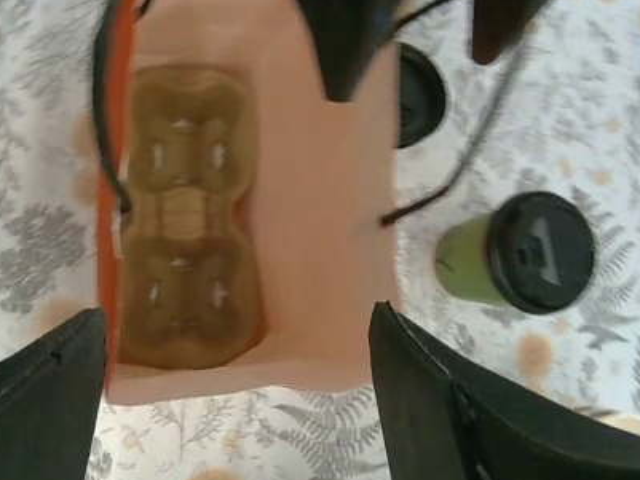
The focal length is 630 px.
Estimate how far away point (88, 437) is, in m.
0.131
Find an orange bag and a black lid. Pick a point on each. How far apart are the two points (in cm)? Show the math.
Orange bag: at (217, 8), depth ≈ 43.5 cm
Black lid: at (540, 247), depth ≈ 44.2 cm
Difference in the image plane ≈ 28.2 cm
Depth difference = 44.2 - 43.5 = 0.7 cm
Straight-line distance = √(difference in the image plane² + depth difference²) = √(28.2² + 0.7²) = 28.2 cm
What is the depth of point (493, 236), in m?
0.441
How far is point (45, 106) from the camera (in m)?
0.475
